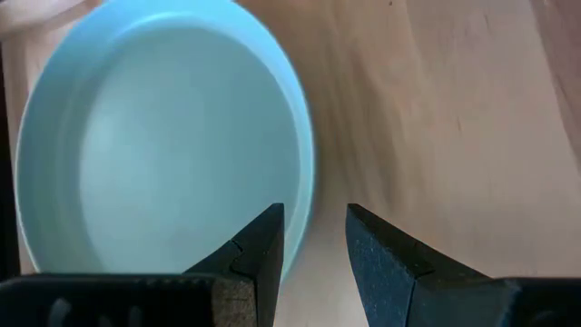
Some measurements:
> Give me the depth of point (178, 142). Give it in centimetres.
Roughly 16.6cm.
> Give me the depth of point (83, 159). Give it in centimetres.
Roughly 18.8cm.
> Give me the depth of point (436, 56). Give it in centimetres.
Roughly 12.7cm.
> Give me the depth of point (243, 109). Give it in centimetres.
Roughly 15.4cm.
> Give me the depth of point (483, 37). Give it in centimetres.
Roughly 12.2cm.
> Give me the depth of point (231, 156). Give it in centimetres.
Roughly 15.5cm.
